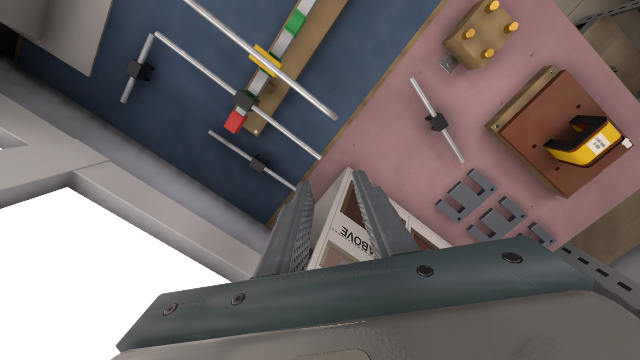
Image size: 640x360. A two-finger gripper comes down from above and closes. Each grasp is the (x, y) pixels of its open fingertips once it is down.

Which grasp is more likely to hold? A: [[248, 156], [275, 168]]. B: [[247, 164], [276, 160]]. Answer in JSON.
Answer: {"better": "B", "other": "too_narrow"}

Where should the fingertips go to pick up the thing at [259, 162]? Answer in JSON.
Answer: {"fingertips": [[245, 170], [264, 144]]}

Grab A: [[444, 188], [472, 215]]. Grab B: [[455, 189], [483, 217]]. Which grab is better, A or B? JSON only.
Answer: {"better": "A", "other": "finger_hits_object"}

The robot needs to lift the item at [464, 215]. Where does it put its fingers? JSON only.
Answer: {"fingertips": [[449, 183], [481, 209]]}

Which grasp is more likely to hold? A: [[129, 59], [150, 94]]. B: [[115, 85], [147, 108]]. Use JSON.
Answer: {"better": "A", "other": "off_balance"}

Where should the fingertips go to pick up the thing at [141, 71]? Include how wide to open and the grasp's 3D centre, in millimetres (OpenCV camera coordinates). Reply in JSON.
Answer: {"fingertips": [[132, 58], [157, 80]], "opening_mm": 48, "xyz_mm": [-293, -186, 377]}

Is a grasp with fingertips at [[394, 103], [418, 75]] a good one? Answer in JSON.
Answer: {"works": false, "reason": "off_balance"}

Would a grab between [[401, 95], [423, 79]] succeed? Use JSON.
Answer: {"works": false, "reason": "off_balance"}

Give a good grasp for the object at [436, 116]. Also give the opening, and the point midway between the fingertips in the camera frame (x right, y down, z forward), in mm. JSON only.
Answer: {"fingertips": [[423, 128], [444, 113]], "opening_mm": 41, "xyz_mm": [198, -102, 390]}

